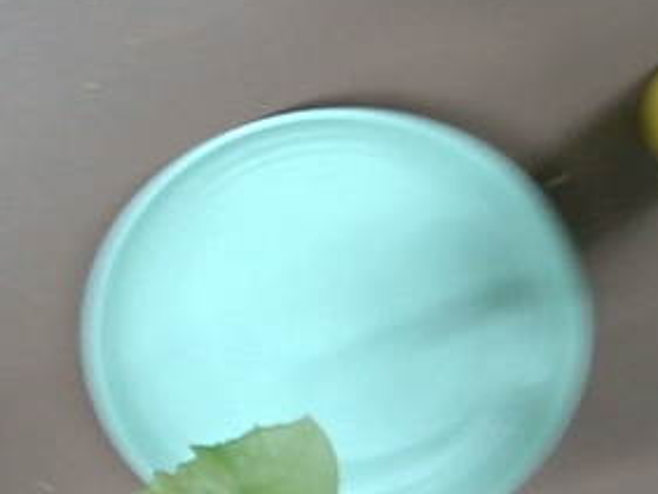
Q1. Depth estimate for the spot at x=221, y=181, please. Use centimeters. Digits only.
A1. 35.2

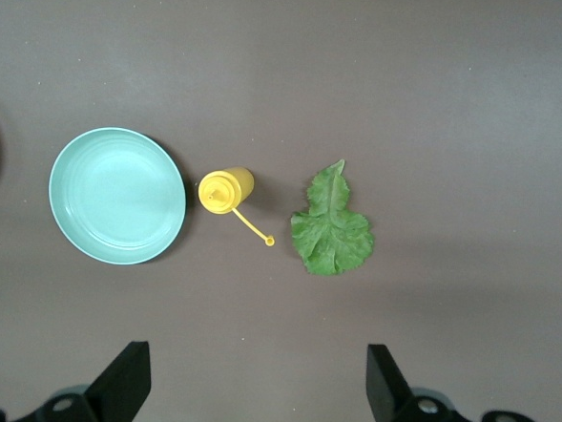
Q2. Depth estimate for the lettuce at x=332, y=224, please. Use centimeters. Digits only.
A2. 53.9

